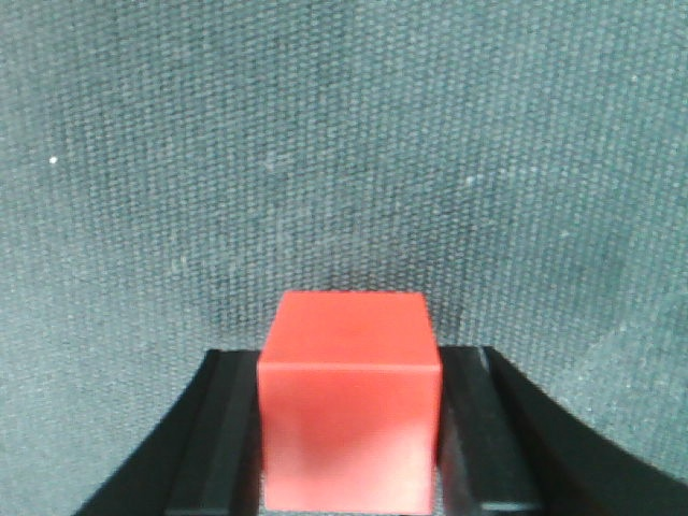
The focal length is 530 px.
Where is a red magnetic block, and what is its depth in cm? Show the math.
Pixel: (349, 366)
Endpoints: (259, 401), (438, 403)
Apparent span = sqrt((438 - 259)^2 + (403 - 401)^2) = 179 px
Physical span: about 3.3 cm
Distance from the camera = focal length * physical span / apparent span = 530 * 3.3 / 179 = 9.8 cm
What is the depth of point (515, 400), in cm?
8.8
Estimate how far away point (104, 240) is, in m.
0.132
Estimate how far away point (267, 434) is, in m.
0.099
